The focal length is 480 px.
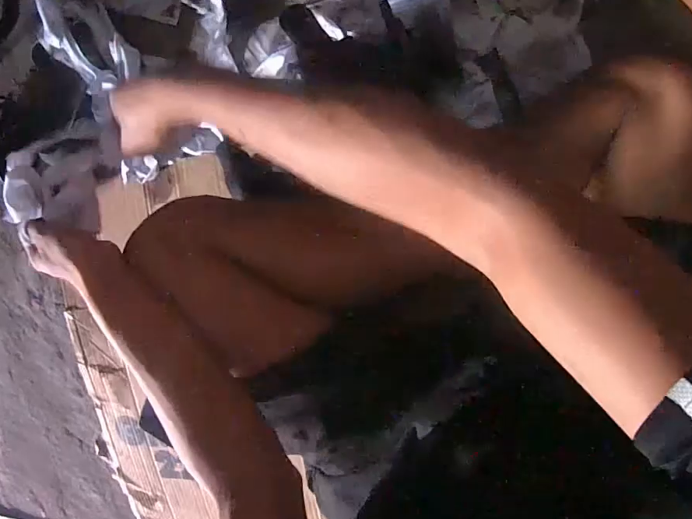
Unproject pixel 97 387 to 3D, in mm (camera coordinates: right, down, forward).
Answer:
(-410, 218, 701)

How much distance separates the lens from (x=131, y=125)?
0.34 meters

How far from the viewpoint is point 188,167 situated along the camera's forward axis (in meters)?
0.63

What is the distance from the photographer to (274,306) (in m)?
0.45

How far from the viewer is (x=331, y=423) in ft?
1.55

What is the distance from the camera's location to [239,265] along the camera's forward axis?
1.475ft

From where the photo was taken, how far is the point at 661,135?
0.41 metres

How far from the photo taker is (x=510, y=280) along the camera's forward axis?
23.3 cm

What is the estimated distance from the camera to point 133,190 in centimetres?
64.3

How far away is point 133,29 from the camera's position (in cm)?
62.0
